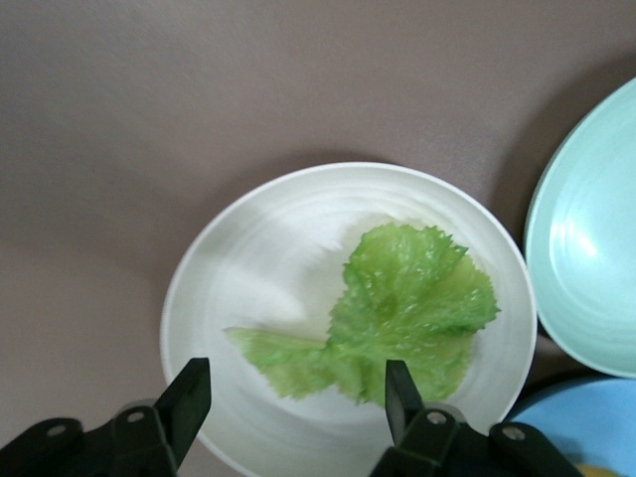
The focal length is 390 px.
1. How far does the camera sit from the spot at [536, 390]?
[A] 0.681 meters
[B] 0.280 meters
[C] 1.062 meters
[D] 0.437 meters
B
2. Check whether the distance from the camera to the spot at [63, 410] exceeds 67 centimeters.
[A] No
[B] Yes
A
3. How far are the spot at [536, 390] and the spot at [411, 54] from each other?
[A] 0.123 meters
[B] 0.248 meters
B
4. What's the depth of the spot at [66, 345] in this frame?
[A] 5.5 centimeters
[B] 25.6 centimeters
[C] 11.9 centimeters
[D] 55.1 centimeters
B
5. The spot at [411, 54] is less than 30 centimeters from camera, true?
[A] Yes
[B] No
A
